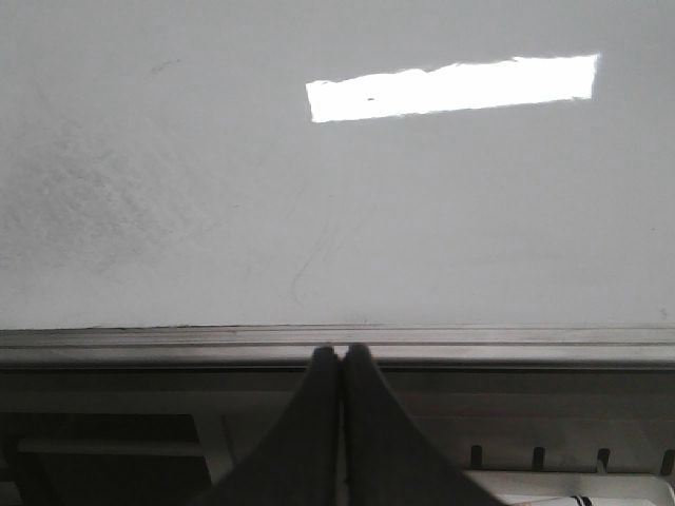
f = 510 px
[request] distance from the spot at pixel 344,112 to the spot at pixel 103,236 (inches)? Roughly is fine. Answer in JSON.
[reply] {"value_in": 6}
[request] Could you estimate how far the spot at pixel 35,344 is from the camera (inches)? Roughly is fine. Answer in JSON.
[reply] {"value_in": 12}
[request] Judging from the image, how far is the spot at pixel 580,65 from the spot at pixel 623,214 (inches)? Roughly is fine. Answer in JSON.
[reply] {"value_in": 3}
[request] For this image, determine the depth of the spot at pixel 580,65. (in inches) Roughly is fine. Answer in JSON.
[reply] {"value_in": 11}
